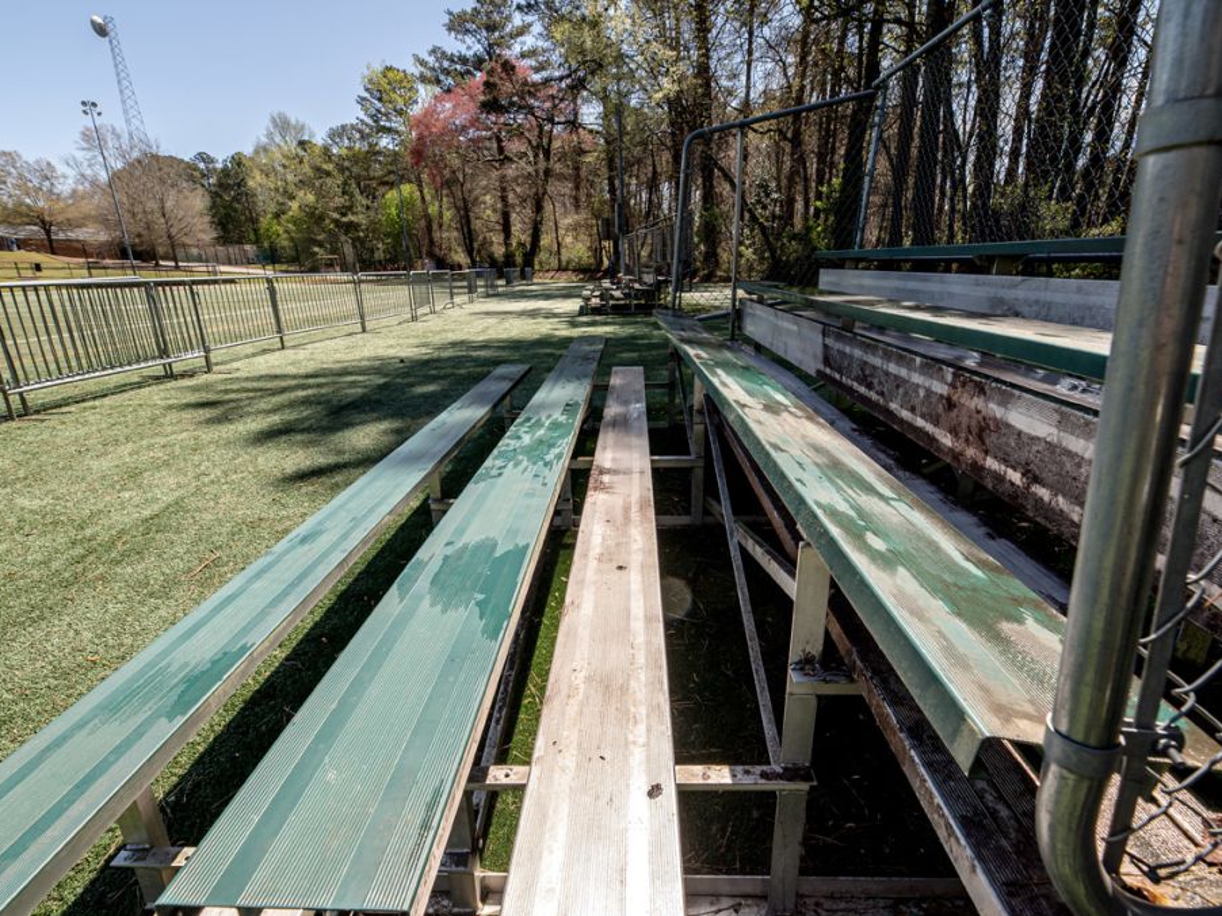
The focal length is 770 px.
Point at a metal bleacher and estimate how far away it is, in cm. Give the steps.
Location: (398, 698)
Edges: (278, 907), (602, 339)
Size in pixels = sqrt((602 - 278)**2 + (907 - 339)**2) = 654 px
Real size ~ 125.0 cm
Depth = focal length * real size / size in pixels = 770 * 125.0 / 654 = 147.2 cm
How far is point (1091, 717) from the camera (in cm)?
91.8
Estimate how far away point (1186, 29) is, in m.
0.82
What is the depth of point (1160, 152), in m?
0.84
